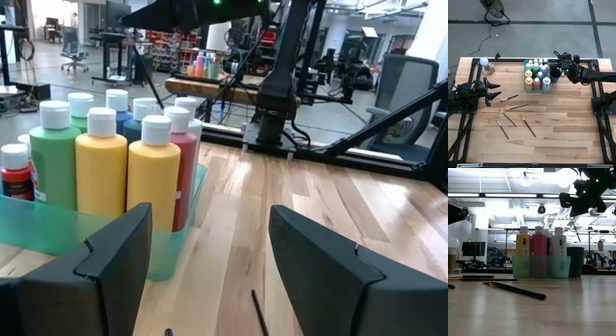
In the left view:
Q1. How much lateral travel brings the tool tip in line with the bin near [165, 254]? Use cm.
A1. left by 3.1

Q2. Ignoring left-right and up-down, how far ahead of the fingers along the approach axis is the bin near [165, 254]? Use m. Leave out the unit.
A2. 0.168

